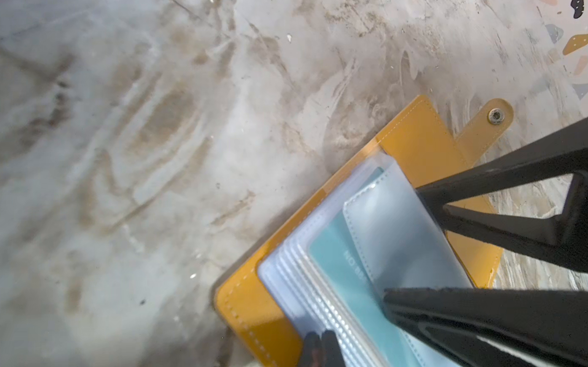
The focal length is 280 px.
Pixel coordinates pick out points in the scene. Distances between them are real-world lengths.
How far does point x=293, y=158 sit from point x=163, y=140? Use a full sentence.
Measured point to point, point x=163, y=140 and point x=293, y=158 are 48 mm apart.

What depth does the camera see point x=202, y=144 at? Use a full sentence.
From where the picture was taken, point x=202, y=144 is about 104 mm away.

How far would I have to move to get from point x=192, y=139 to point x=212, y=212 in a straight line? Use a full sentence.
The Euclidean distance from point x=192, y=139 to point x=212, y=212 measures 25 mm.

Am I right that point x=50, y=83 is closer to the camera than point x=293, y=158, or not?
yes

